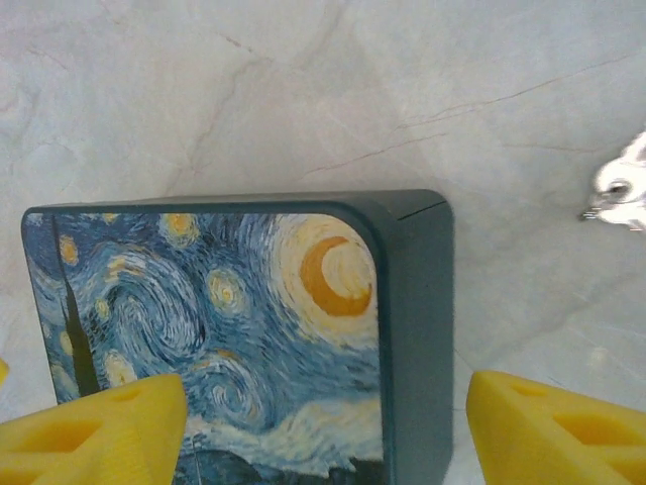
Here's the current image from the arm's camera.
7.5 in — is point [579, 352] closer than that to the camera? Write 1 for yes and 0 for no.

1

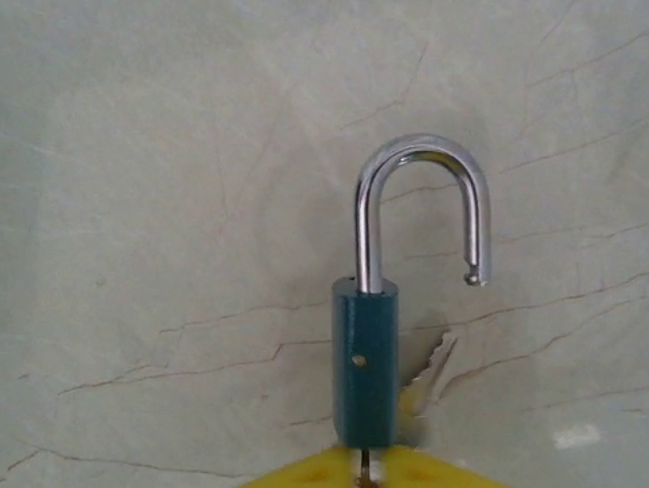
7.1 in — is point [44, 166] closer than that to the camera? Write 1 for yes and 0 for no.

1

